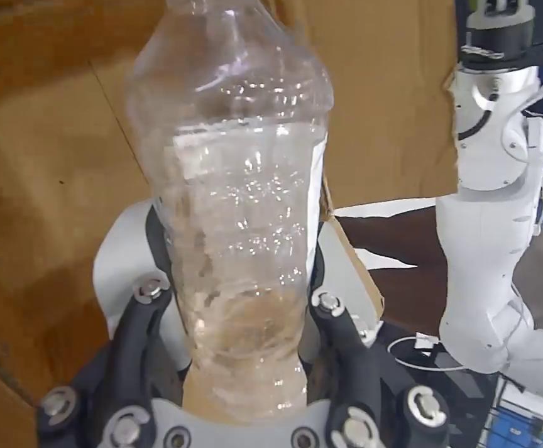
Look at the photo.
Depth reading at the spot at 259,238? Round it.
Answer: 9 centimetres
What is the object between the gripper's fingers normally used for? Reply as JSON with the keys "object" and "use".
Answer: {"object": "plastic bottle", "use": "holding liquids"}
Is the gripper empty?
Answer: No, it isn't empty.
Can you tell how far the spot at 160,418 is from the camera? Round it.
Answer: 6 centimetres
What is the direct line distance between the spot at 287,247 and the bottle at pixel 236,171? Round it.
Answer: 3 centimetres
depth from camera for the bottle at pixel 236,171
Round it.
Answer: 8 centimetres
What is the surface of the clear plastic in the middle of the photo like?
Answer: Shiny, with molded ridges and bumps
